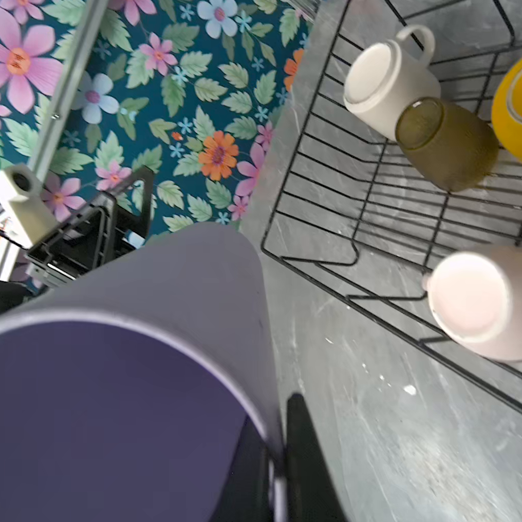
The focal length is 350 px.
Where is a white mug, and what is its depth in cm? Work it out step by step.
Location: (390, 78)
Edges: (357, 116), (434, 41)
Apparent size = sqrt((434 - 357)**2 + (116 - 41)**2) = 107 px
Physical size ~ 12.0 cm
Depth = focal length * physical size / apparent size = 350 * 12.0 / 107 = 39.3 cm
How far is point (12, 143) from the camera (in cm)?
60.4
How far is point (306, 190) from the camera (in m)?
0.60
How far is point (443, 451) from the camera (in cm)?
32.3
